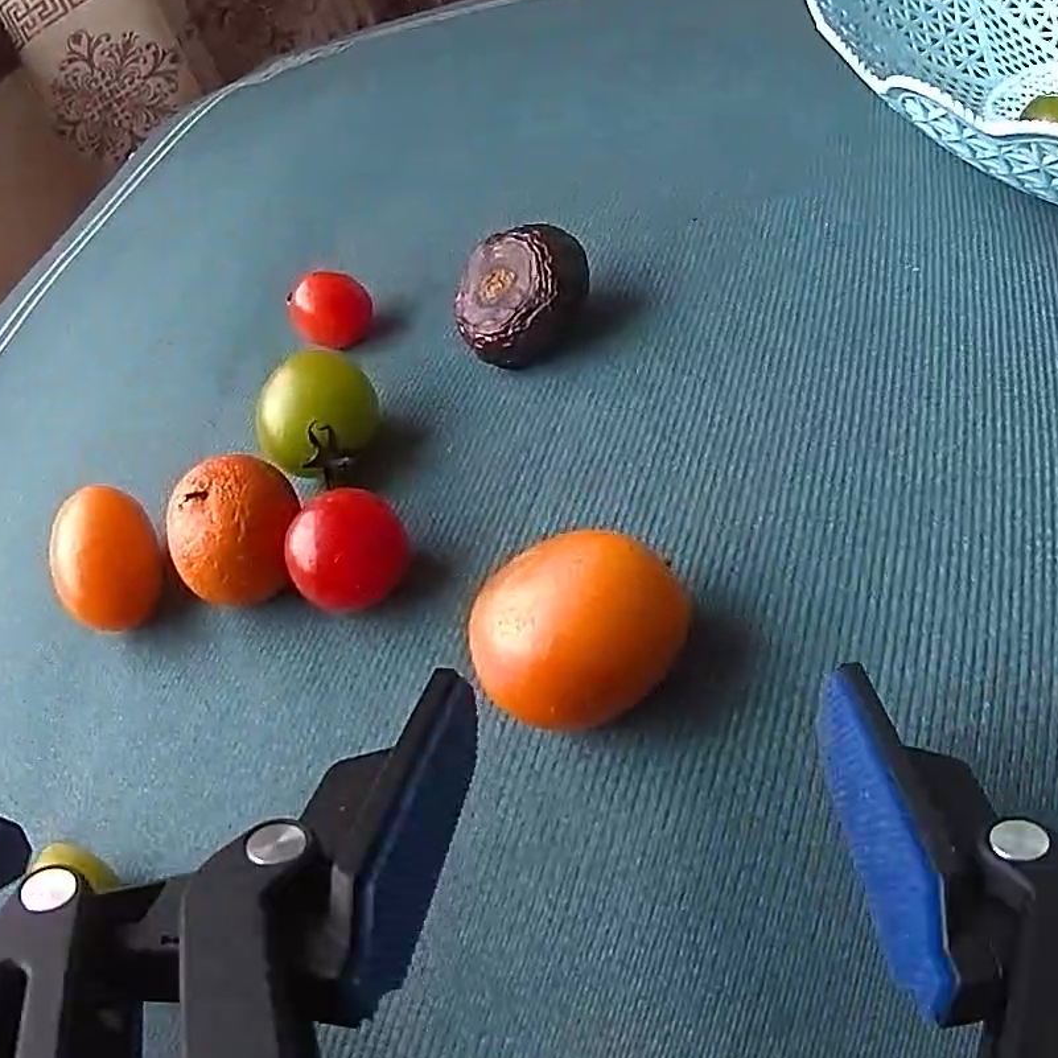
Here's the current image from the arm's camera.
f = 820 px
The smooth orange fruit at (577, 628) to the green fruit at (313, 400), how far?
Close to 109 mm.

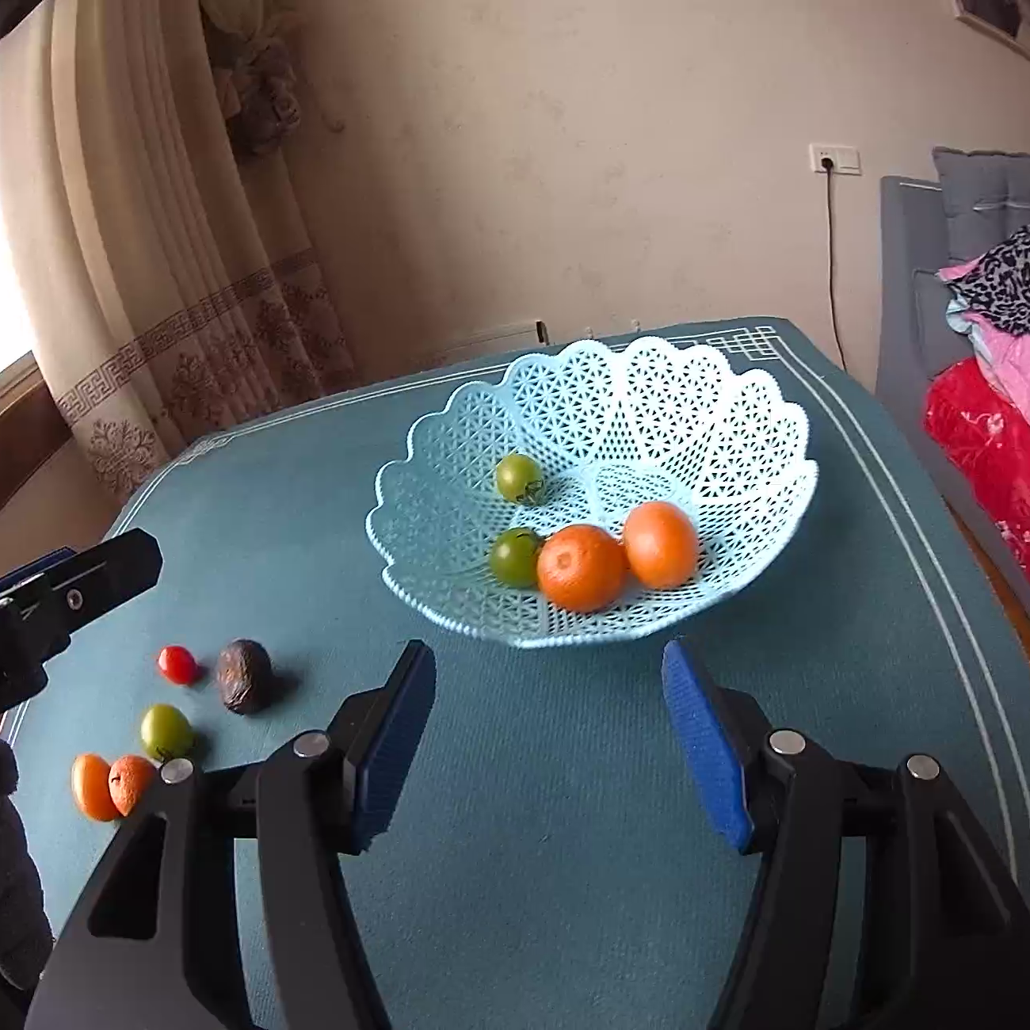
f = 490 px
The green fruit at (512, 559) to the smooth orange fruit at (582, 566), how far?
Close to 40 mm.

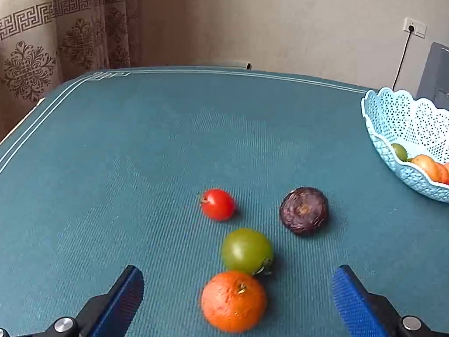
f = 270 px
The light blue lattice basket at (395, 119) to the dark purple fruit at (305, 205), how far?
Close to 260 mm.

